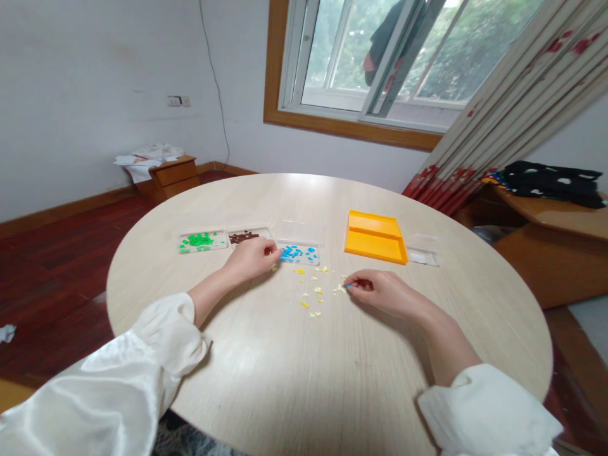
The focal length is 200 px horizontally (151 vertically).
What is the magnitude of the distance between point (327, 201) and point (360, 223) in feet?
0.468

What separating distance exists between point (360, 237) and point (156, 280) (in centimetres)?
42.4

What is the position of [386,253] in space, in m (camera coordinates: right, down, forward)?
(0.172, 0.074, 0.460)

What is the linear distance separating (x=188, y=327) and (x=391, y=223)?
53.1 cm

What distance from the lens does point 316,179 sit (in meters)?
0.807

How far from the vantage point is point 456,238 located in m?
0.573

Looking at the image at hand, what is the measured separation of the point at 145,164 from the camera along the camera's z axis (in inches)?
51.53

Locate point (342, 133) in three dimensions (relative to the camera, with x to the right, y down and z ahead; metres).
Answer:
(0.288, -0.994, 1.666)

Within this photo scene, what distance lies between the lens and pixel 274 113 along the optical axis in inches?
67.41

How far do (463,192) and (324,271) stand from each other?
5.734 ft

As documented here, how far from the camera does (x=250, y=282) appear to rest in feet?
1.124

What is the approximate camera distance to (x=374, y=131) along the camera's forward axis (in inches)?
63.82

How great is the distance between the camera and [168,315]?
0.667 feet

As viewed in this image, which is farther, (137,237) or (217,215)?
(217,215)

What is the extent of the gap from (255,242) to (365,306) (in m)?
0.227

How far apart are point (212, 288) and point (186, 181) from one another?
68.07 inches

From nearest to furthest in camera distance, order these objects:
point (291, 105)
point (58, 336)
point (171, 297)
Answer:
point (171, 297) < point (58, 336) < point (291, 105)

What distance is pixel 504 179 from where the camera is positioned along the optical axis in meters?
1.271

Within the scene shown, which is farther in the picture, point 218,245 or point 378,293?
point 218,245

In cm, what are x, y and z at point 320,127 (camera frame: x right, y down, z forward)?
(11.8, -107.6, 168.0)

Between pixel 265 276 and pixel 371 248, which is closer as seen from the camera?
pixel 265 276

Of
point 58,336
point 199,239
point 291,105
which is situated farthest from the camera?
point 291,105

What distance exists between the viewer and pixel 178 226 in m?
0.417
